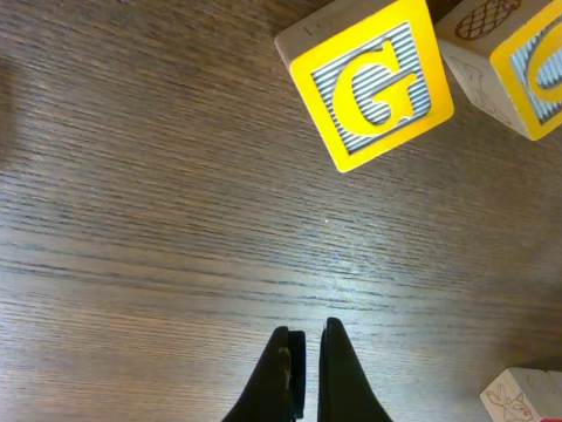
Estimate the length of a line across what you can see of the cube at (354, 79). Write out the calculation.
Actual size ≈ 3.0 cm
Opposite edges: (306, 104), (435, 39)
Size in the image = sqrt((435 - 306)^2 + (104 - 39)^2) = 144 px
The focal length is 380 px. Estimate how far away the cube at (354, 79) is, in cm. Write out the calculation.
Distance from the camera = focal length * actual size / size in the image = 380 * 3.0 / 144 = 7.9 cm
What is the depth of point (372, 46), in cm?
7.8
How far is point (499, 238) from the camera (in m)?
0.158
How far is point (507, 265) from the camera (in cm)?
16.8
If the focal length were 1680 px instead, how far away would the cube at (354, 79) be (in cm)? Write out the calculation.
Distance from the camera = focal length * actual size / size in the image = 1680 * 3.0 / 144 = 35.0 cm
